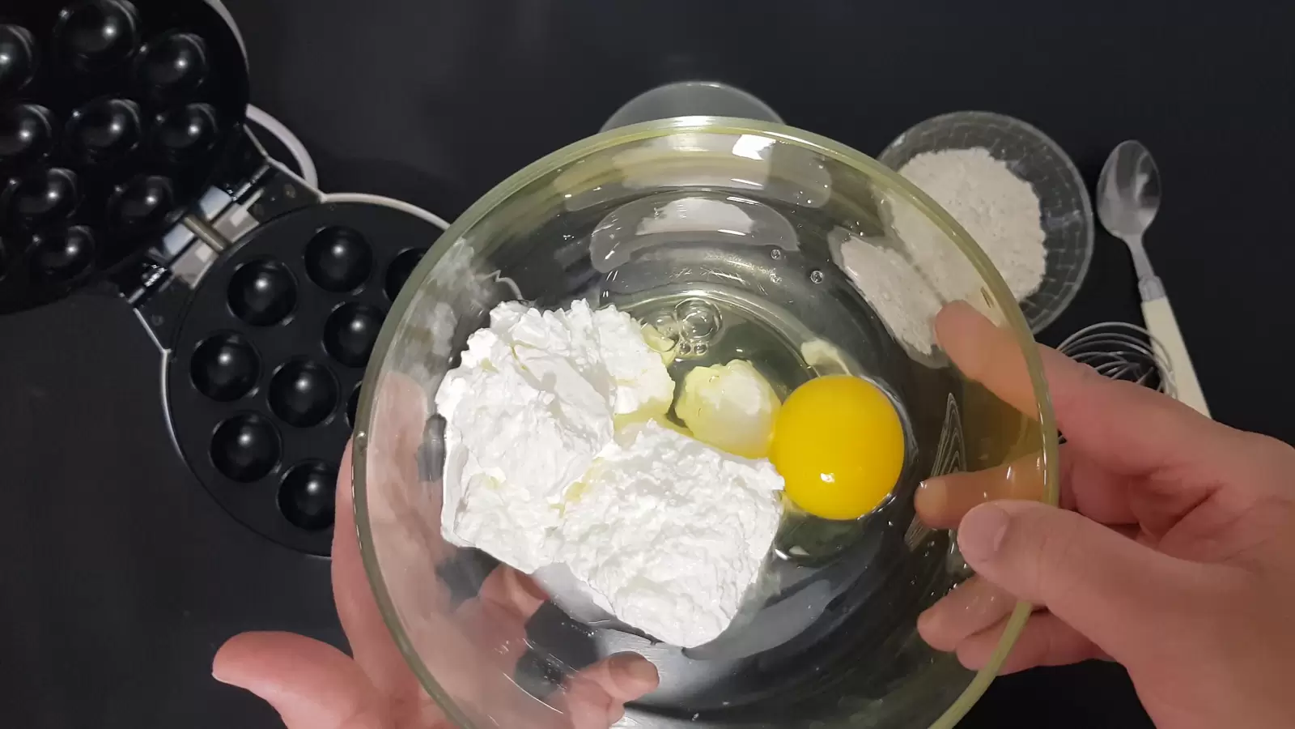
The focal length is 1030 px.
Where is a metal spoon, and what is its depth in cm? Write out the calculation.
Pixel: (1128, 226)
Opposite edges: (1115, 148), (1201, 413)
Size in the image = sqrt((1201 - 1115)^2 + (413 - 148)^2) = 279 px
Physical size: about 16.1 cm
Distance = focal length * physical size / size in the image = 1030 * 16.1 / 279 = 59.4 cm
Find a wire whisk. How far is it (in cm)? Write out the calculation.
Pixel: (1122, 354)
Opposite edges: (1072, 334), (1172, 374)
Size in the image = sqrt((1172 - 1072)^2 + (374 - 334)^2) = 108 px
Physical size: about 6.4 cm
Distance = focal length * physical size / size in the image = 1030 * 6.4 / 108 = 61.0 cm
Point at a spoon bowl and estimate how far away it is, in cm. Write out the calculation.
Pixel: (1128, 189)
Opposite edges: (1122, 237), (1133, 140)
Size in the image = sqrt((1133 - 1122)^2 + (237 - 140)^2) = 98 px
Physical size: about 5.7 cm
Distance = focal length * physical size / size in the image = 1030 * 5.7 / 98 = 59.9 cm
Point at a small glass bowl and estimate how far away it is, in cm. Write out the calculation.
Pixel: (1039, 174)
Opposite edges: (953, 112), (1085, 273)
Size in the image = sqrt((1085 - 953)^2 + (273 - 112)^2) = 208 px
Physical size: about 12.4 cm
Distance = focal length * physical size / size in the image = 1030 * 12.4 / 208 = 61.4 cm
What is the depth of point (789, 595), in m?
0.53
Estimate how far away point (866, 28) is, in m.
0.62
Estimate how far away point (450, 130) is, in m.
0.61
